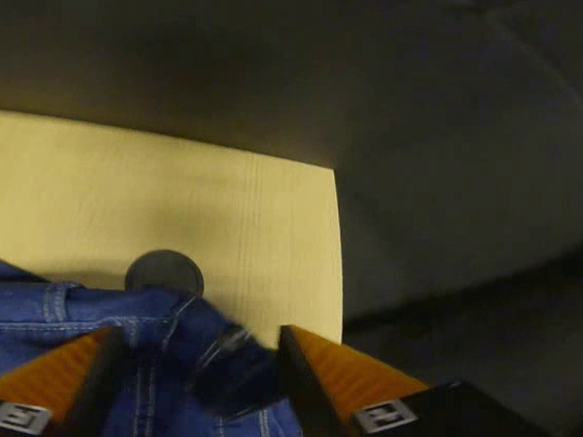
The camera sees point column 276, row 138 at a depth of twenty-seven centimetres.
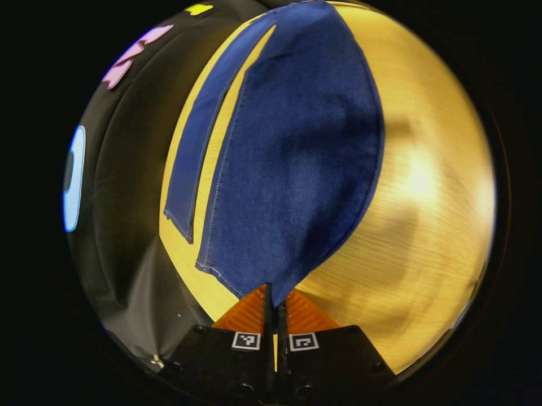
The camera sees point column 289, row 273 at a depth of thirteen centimetres.
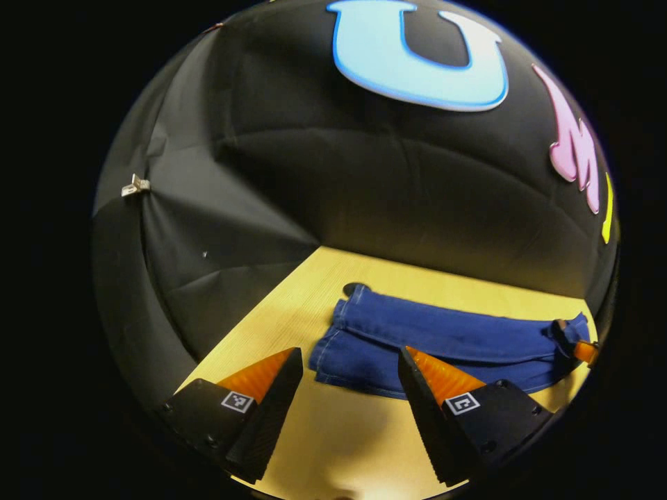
The camera sees point column 443, row 143 at a depth of twenty-five centimetres.
